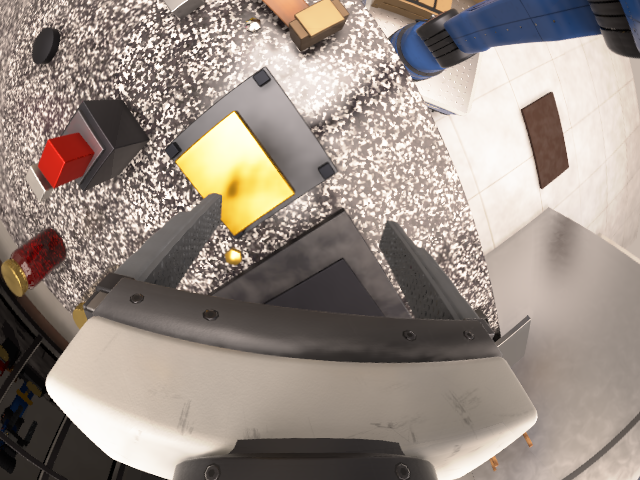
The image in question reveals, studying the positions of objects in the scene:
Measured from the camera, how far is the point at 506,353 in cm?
54.5

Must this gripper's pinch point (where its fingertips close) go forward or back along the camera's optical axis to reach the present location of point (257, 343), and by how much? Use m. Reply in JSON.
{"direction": "back", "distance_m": 0.144}

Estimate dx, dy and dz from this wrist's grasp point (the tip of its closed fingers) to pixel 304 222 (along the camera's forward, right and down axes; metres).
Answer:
(0.182, -0.010, -0.010)

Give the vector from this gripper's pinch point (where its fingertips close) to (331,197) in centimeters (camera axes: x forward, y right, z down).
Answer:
(16.9, 2.9, -4.5)

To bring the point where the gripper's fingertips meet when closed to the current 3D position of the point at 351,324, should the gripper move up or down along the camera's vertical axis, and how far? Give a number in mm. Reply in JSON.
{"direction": "down", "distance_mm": 40}

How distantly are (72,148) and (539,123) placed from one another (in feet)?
6.53

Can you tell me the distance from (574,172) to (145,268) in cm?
240.6

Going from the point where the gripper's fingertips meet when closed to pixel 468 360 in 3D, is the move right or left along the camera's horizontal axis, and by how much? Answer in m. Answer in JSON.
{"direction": "right", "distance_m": 0.058}

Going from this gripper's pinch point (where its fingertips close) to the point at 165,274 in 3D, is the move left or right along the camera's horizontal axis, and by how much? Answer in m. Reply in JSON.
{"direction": "left", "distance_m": 0.057}

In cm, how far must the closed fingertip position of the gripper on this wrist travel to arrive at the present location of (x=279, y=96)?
16.9

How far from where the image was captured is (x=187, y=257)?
137mm

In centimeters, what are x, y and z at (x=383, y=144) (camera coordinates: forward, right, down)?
(34.7, 8.7, -13.1)

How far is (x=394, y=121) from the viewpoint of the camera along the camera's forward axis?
333mm

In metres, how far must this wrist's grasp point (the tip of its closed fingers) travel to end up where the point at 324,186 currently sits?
0.17

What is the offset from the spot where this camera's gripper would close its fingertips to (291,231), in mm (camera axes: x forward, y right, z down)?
(187, -29, 2)

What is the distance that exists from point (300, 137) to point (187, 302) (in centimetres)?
26.9

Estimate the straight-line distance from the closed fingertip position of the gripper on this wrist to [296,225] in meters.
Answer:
0.18

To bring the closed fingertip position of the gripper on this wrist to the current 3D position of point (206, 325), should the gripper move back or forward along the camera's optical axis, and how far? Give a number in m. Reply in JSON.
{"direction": "back", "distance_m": 0.143}

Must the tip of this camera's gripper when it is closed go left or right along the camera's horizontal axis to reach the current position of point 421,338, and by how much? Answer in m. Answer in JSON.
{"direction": "right", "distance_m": 0.044}

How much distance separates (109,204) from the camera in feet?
1.14
